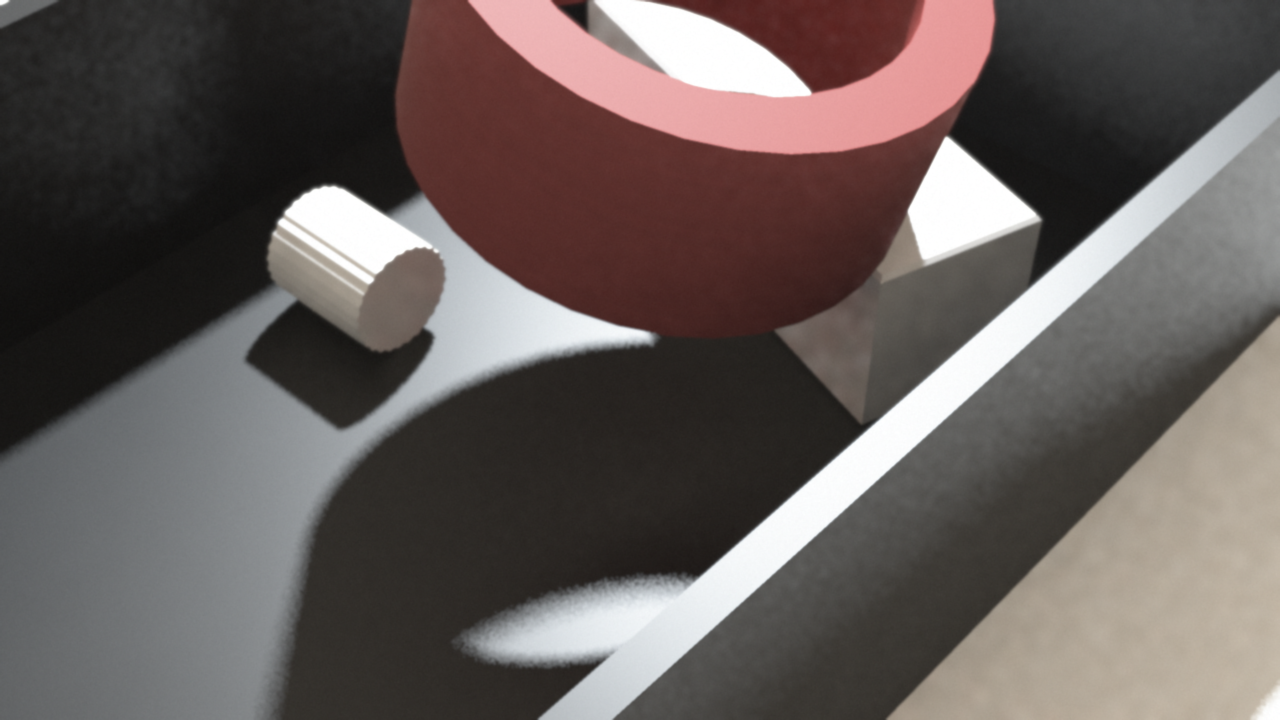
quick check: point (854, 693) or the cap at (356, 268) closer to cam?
Point (854, 693)
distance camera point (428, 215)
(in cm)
42.5 centimeters
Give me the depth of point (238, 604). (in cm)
34.2 centimeters
